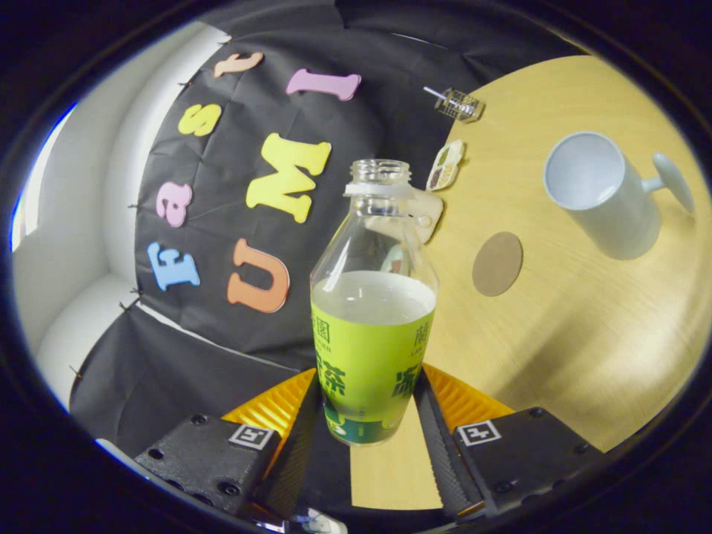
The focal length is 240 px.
What's the distance to the surface at column 303, row 233 from the camera position (cm)? Leave out the unit.
84.9
From this vantage point, how far off is the surface at column 303, row 351 (cm)? Leave out the unit.
99.1
Which sits in front relative to the camera, the surface at column 429, row 127 or the surface at column 258, row 389?
surface at column 429, row 127
Please tell me the depth of the surface at column 396, row 303 as seen from the camera. Give it in cm. Leave out the unit.
8.8
Now find how far the surface at column 303, row 351 is from the surface at column 520, row 268. Give it in cm. Leave out the unit.
96.6
how far away is the surface at column 303, row 233 from the surface at column 396, row 303
Give it in cm. Leave out the unit.
80.2
Quick check: how far is the surface at column 558, row 271 from the surface at column 429, row 127 (cm)? Leave out the unit.
78.0
